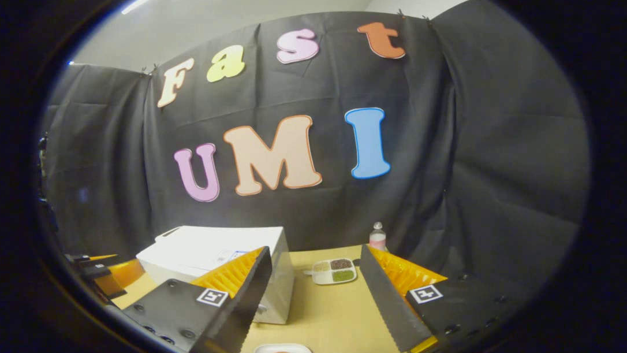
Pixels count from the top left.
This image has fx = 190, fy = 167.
Q1. Which of these is closer to the viewer: the surface at (341,184) or the surface at (354,304)?
A1. surface at (354,304)

Q2. Please report the distance between the lens and the surface at (291,281). Report lengths in centimeters. Just the number.
A2. 51.9

Q3. What's the z-distance of the surface at (458,167) from the camera? Report lengths in centimeters. Just the number.
A3. 59.0

Q4. which one closer to camera, the surface at (424,128) or the surface at (221,222)?
A4. surface at (424,128)

